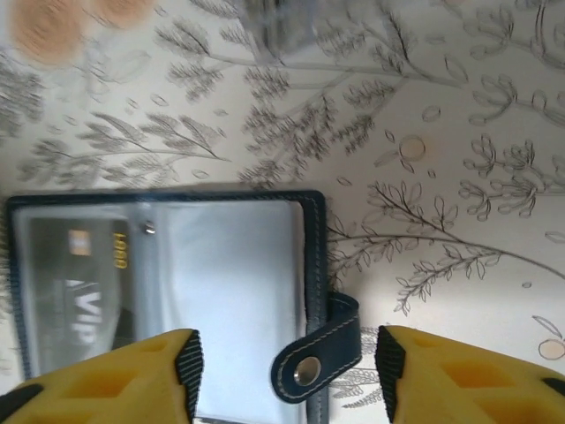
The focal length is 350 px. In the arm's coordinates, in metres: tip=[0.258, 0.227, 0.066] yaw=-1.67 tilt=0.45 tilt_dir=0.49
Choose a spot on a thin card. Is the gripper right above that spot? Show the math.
Thin card: pixel (81, 274)
Where the gripper would land: (318, 291)
Gap right in the picture ~ -0.112 m
Gap up in the picture ~ 0.003 m
Picture right, in the arm's axes = (cos(yaw), sin(yaw)) = (cos(-1.67), sin(-1.67)) = (-0.099, -0.995)
Picture up, in the arm's axes = (-sin(yaw), cos(yaw)) = (0.995, -0.099)
Move = gap right * picture right + gap up * picture up = -0.112 * (-0.099, -0.995) + 0.003 * (0.995, -0.099) = (0.014, 0.111) m
New position = tip + move = (0.258, 0.227) + (0.014, 0.111) = (0.272, 0.338) m
Distance to move = sqrt(0.014**2 + 0.111**2) = 0.112 m
Lined up (within 0.02 m)? 0.112 >= 0.02, so no
